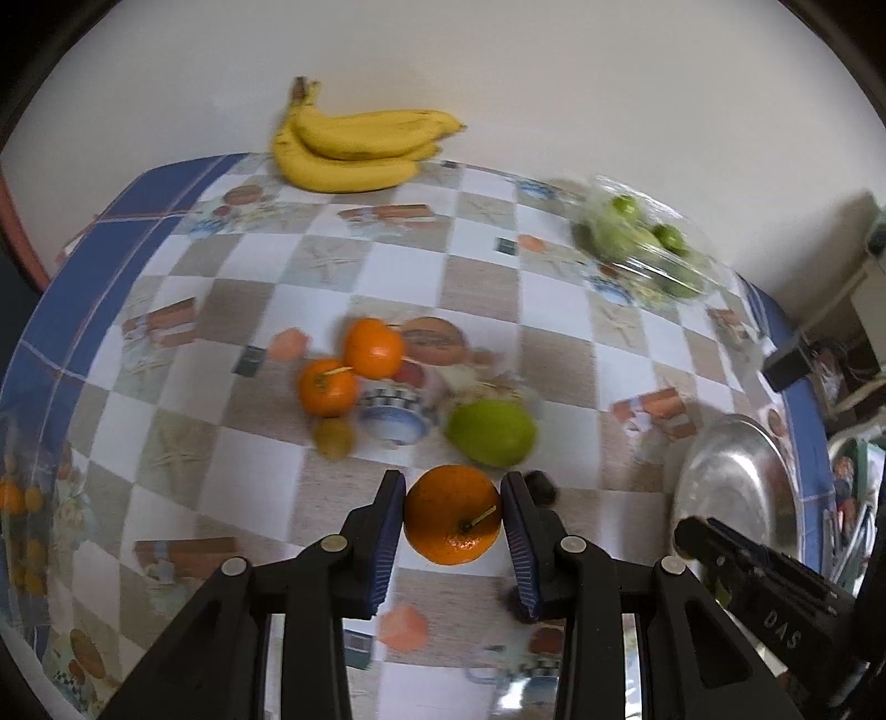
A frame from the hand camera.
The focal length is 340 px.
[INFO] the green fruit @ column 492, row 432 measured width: 2.2 in
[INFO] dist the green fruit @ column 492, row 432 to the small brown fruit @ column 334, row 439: 3.5 in
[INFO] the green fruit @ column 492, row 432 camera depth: 7.5 in
